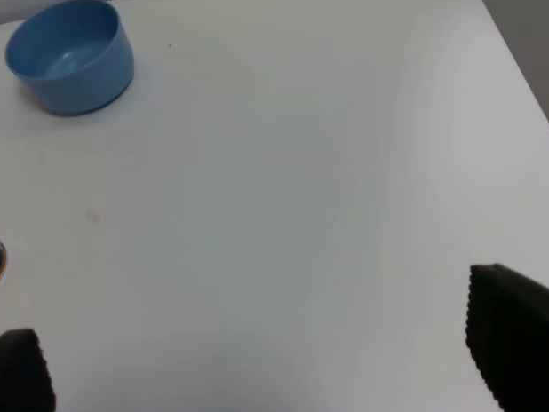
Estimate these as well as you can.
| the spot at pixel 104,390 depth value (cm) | 36 |
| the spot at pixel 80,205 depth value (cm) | 46 |
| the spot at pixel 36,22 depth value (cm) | 53 |
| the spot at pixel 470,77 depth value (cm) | 48 |
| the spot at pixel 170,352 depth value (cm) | 36 |
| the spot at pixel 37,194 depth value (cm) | 47 |
